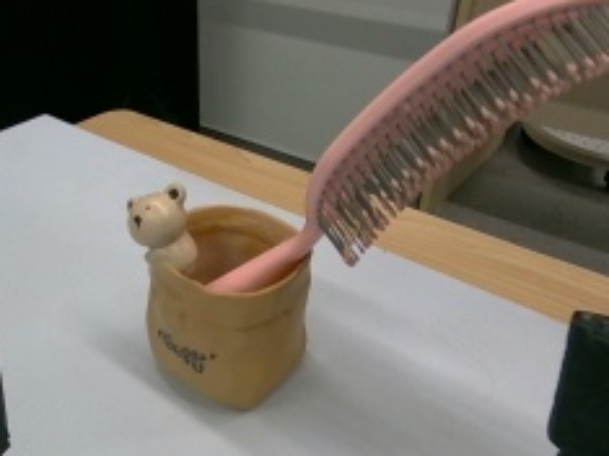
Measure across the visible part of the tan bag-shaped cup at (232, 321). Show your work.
Physical size ≈ 10.4 cm
Edges: (213, 204), (246, 406)
Size in the image = √((246 - 213)² + (406 - 204)²) = 205 px
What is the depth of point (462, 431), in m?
0.273
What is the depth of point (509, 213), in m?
1.558
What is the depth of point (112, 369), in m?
0.313
